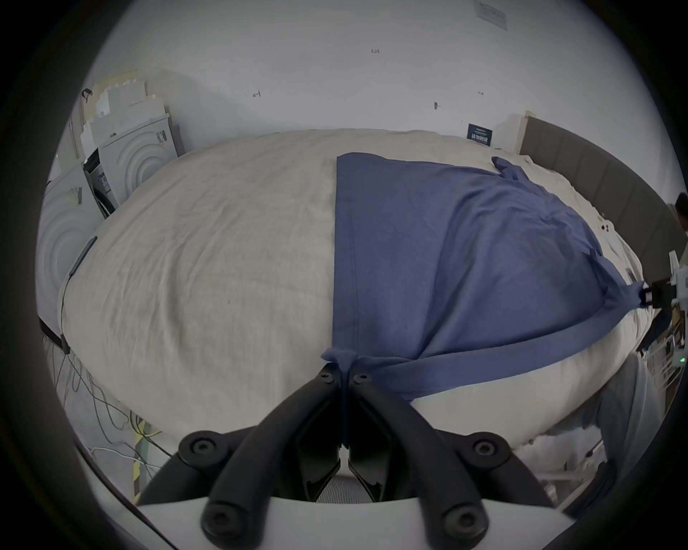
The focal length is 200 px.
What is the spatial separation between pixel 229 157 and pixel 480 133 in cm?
131.1

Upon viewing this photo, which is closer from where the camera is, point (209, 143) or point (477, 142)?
point (477, 142)

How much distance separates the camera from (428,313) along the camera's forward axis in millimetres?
156

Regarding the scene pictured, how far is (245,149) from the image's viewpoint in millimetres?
592

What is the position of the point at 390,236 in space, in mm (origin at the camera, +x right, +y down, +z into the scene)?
(49, -42, 213)

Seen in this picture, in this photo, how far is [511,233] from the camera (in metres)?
0.221

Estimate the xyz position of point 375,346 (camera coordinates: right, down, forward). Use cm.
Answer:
(2.2, 5.0, 13.8)

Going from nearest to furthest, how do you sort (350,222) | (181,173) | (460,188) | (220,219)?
(350,222)
(220,219)
(460,188)
(181,173)

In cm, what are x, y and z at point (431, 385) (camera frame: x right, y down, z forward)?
(5.9, 7.5, 11.7)

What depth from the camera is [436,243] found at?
206 millimetres

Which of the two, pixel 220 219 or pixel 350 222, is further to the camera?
pixel 220 219

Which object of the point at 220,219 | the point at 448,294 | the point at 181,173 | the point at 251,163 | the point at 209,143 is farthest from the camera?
the point at 209,143

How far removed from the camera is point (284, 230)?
9.07 inches

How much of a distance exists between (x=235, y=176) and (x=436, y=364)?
1.594 feet

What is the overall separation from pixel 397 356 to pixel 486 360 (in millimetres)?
71

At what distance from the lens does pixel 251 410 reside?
109 millimetres

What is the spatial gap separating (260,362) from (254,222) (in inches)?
7.26

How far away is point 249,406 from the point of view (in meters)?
0.110

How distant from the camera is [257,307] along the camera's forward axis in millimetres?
161

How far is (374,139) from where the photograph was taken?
0.581 m

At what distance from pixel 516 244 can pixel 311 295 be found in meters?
0.269

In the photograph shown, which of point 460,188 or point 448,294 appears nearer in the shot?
point 448,294

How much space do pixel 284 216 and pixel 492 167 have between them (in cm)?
62.4
